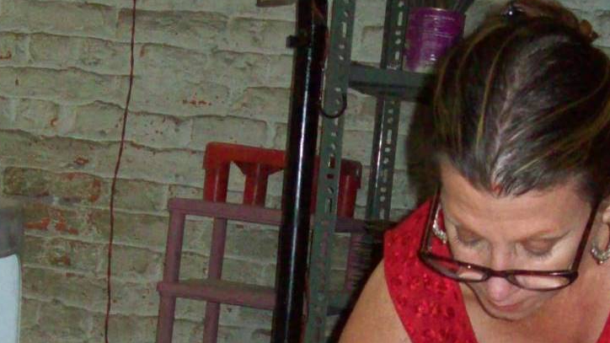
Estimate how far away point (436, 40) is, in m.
3.17
